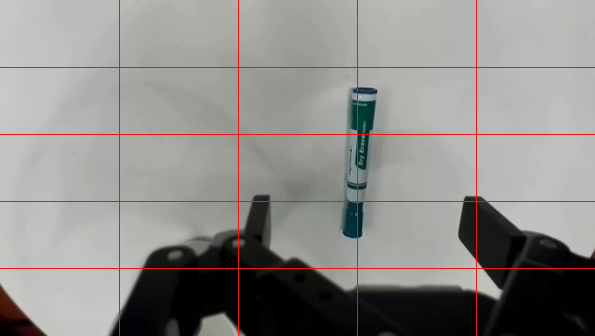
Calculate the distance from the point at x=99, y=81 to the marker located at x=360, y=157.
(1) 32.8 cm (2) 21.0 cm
2
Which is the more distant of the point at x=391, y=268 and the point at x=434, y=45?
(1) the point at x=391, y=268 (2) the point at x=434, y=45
1
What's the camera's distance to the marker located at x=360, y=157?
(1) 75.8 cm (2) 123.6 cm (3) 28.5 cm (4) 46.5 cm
3
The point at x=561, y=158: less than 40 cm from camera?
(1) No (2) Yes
2
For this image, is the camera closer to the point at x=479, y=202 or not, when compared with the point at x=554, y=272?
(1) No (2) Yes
1
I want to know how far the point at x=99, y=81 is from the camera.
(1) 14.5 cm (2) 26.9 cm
2
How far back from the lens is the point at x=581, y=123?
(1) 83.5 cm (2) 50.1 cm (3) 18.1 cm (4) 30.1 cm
4
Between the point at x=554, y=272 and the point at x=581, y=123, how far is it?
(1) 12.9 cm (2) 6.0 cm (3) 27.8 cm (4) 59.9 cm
3
